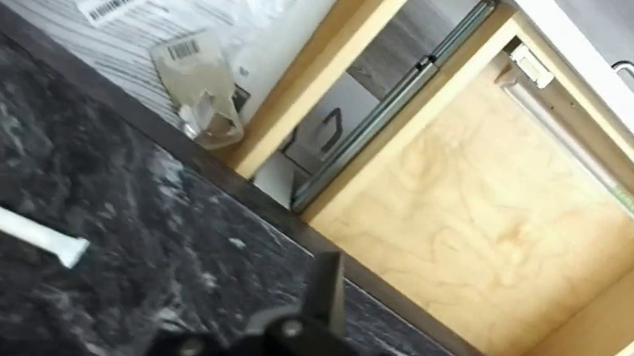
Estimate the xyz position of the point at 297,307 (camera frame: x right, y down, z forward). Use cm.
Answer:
(-1.5, 9.8, 42.7)

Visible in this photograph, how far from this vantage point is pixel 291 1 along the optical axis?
486 millimetres

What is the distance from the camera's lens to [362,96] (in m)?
0.519

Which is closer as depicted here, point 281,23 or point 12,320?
point 12,320

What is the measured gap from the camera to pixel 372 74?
1.728 feet

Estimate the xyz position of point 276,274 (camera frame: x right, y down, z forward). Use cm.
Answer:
(-2.9, 7.1, 41.6)

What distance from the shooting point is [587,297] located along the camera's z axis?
0.602m

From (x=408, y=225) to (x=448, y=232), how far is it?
4.3cm

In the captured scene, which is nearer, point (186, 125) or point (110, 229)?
point (110, 229)

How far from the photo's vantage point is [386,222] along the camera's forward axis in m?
0.565

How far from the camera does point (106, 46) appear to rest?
19.06 inches

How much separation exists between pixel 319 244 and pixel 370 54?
7.59 inches

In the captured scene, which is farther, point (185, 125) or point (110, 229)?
point (185, 125)

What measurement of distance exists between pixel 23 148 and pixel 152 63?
0.151 m

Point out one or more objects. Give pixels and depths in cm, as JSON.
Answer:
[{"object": "drawer", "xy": [460, 209], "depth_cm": 56.0}, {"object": "straw", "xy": [573, 148], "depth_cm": 52.7}]

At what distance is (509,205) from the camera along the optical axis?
559mm

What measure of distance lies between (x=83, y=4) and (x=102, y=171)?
155mm

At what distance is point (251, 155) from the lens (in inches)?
17.95
